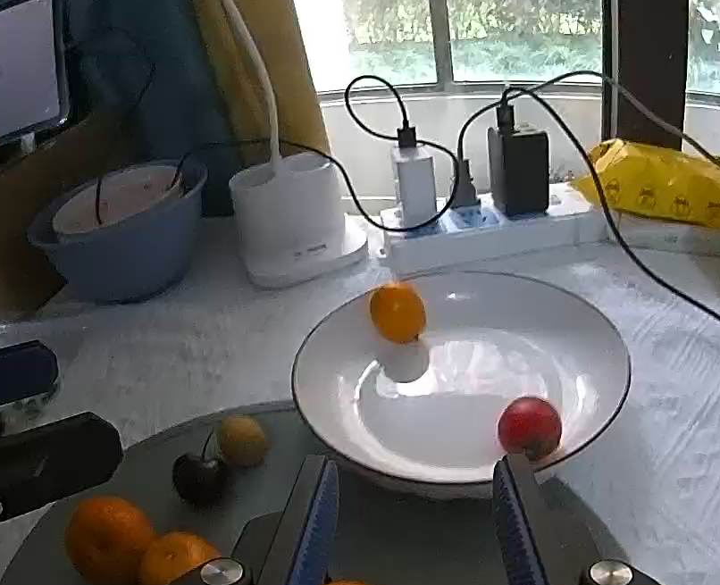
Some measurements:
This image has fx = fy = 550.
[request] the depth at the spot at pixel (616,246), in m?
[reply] About 0.406m
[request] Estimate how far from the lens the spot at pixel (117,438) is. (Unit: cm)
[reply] About 12.6cm
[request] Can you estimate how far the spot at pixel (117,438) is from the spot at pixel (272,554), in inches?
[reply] About 2.5in
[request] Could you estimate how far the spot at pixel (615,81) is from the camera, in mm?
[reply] About 434mm
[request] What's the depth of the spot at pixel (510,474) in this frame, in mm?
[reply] About 106mm
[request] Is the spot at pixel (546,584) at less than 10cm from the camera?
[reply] Yes
